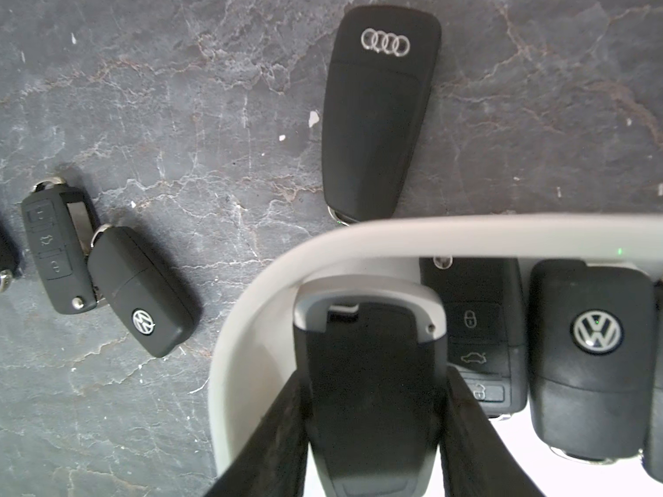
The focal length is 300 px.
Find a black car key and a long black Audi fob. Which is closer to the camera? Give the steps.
Black car key: at (148, 297), depth ≈ 14.1 cm
Long black Audi fob: at (388, 38), depth ≈ 9.1 cm
Compare the depths: 9.1 < 14.1
Answer: long black Audi fob
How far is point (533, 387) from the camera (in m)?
0.10
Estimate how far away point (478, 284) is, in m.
0.09
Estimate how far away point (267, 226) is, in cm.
13.5
